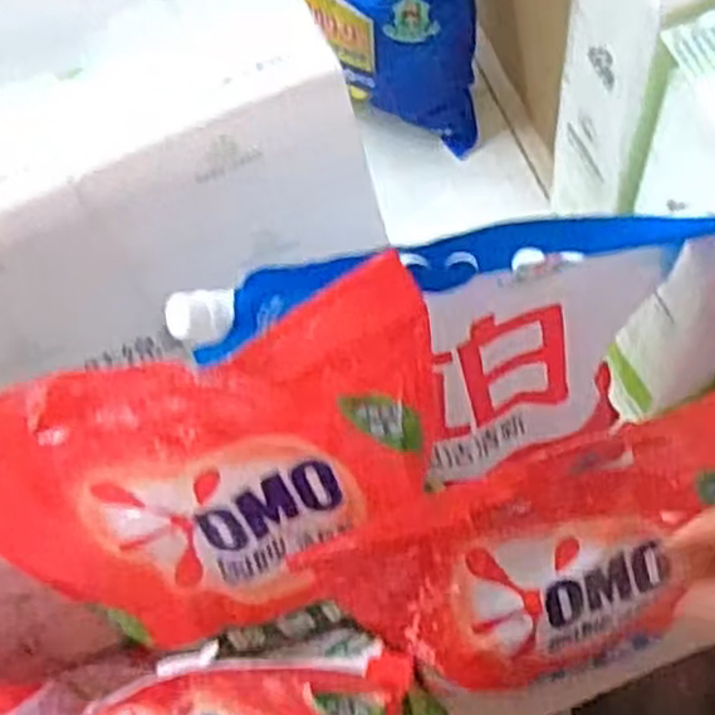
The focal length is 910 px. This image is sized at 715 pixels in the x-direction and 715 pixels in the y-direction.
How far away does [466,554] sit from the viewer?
0.532 meters

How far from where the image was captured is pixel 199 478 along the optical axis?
0.493 m

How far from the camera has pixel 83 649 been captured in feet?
2.161

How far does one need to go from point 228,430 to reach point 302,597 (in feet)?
0.510

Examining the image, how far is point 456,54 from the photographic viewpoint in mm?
889

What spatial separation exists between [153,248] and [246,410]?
16.3 centimetres

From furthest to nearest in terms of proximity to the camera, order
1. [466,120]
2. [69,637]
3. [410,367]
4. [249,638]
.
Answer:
1. [466,120]
2. [69,637]
3. [249,638]
4. [410,367]

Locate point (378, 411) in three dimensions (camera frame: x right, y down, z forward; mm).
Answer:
(12, 30, 475)

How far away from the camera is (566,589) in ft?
1.771

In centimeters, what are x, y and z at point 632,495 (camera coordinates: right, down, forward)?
(16.4, 8.2, 52.0)

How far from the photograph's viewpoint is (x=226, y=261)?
598mm

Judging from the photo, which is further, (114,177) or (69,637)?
(69,637)

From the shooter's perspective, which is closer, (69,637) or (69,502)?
(69,502)

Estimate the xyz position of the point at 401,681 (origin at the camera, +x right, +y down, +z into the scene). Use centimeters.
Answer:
(2.2, 16.9, 45.1)

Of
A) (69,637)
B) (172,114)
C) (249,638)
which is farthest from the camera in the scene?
(69,637)

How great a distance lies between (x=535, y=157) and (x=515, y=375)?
14.34 inches

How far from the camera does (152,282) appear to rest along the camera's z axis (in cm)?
59.1

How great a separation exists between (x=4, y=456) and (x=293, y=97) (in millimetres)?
240

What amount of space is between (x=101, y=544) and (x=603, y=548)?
0.293m

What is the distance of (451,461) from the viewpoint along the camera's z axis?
0.639 meters

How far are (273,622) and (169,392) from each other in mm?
209

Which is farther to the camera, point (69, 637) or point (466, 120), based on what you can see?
point (466, 120)

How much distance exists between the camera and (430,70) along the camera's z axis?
35.19 inches
